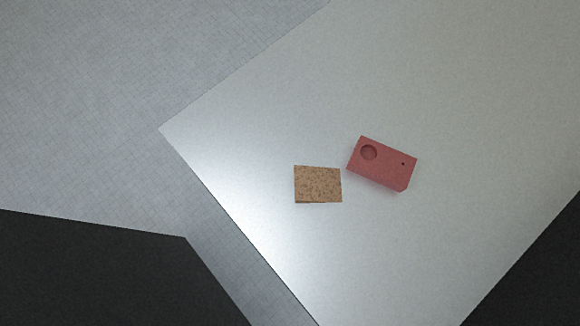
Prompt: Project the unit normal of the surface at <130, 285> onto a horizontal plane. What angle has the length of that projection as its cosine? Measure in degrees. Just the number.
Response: 0

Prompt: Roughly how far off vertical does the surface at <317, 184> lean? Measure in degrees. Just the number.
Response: 69

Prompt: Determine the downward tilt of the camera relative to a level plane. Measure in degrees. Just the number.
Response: 74

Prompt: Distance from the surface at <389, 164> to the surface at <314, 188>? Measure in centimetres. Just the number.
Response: 13

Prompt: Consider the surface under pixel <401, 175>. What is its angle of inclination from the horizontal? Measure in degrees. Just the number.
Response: 0

